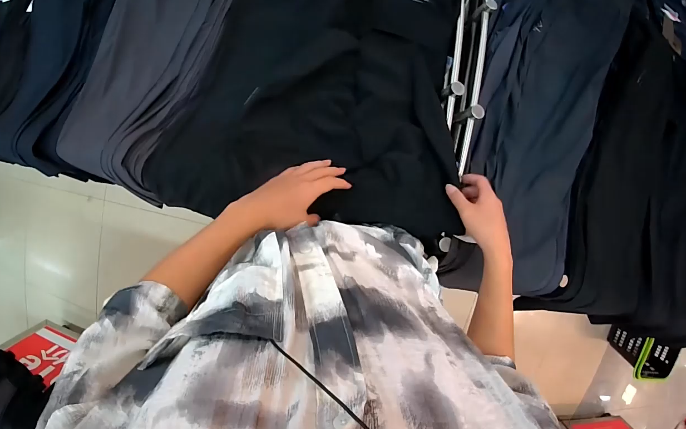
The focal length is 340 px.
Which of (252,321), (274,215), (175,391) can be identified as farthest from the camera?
(274,215)

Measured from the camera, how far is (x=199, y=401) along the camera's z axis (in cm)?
16.8

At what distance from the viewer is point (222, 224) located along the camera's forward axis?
0.396 metres

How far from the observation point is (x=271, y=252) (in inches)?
13.89

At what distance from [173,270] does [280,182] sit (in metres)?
0.186

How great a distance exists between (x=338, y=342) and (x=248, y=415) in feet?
0.291

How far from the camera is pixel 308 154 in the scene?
0.530m

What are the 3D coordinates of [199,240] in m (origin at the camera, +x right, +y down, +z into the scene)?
(-0.170, 0.030, 0.379)

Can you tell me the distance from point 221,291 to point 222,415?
0.512ft

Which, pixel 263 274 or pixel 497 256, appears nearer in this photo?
pixel 263 274

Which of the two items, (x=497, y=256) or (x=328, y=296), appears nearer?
(x=328, y=296)

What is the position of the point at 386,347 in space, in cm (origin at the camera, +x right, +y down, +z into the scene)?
(3.5, 9.9, 24.3)

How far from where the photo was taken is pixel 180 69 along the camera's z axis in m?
0.577

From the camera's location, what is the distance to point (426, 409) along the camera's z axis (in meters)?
0.195

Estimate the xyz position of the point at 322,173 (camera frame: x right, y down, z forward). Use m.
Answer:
(-0.029, -0.060, 0.497)

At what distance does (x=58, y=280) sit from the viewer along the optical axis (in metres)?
1.356

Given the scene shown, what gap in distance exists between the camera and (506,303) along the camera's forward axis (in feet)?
1.404

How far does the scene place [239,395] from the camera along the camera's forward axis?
179 mm

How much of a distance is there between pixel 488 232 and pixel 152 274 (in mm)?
442

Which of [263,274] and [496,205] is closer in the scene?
[263,274]

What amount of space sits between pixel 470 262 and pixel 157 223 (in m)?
1.358

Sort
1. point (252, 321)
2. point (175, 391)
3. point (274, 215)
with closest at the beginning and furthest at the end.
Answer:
point (175, 391) < point (252, 321) < point (274, 215)

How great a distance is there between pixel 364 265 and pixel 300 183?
0.163m
